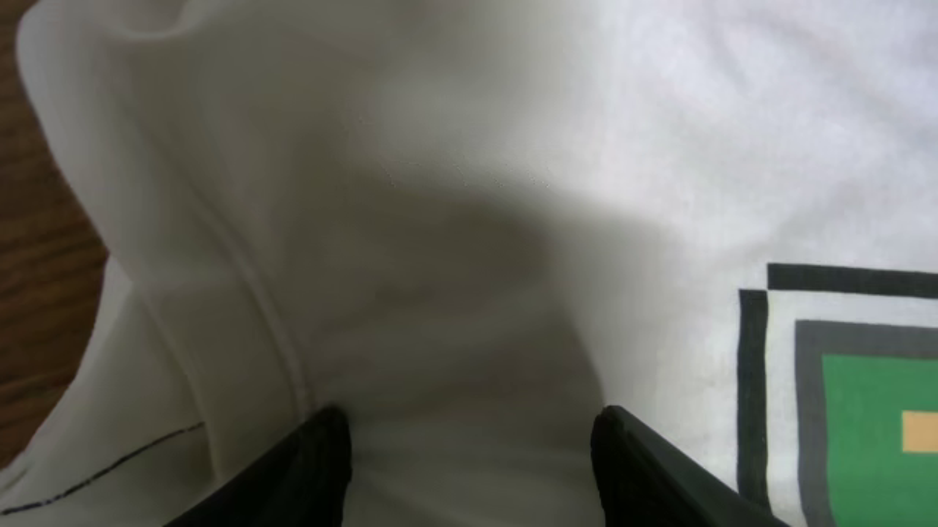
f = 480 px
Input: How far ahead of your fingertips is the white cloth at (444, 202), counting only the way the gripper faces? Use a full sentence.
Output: Looking down the gripper's axis, the fingertips are behind the white cloth at (444, 202) by 2.4 centimetres.
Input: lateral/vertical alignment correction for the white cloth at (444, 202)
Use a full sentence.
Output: Relative to where the gripper currently aims, the white cloth at (444, 202) lies 0.5 centimetres to the left and 4.0 centimetres up.
